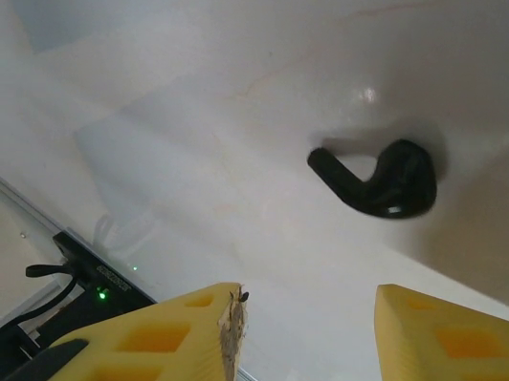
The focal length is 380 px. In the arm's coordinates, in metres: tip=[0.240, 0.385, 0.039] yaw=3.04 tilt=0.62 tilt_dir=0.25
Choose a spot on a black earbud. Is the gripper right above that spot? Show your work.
Black earbud: at (400, 189)
Going straight down, the gripper lands at: (354, 241)
Gap right in the picture ≈ 0.013 m
Gap up in the picture ≈ 0.033 m
Picture right, in the arm's axes = (cos(yaw), sin(yaw)) = (cos(3.04), sin(3.04)) = (-0.995, 0.101)
Picture up, in the arm's axes = (-sin(yaw), cos(yaw)) = (-0.101, -0.995)
Move = gap right · picture right + gap up · picture up = 0.013 · (-0.995, 0.101) + 0.033 · (-0.101, -0.995) = (-0.016, -0.032) m
Target = tip + move = (0.240, 0.385) + (-0.016, -0.032) = (0.224, 0.353) m
Length of the move = √((-0.016)² + (-0.032)²) = 0.036 m
Lined up (within 0.02 m)? 0.036 ≥ 0.02, so no
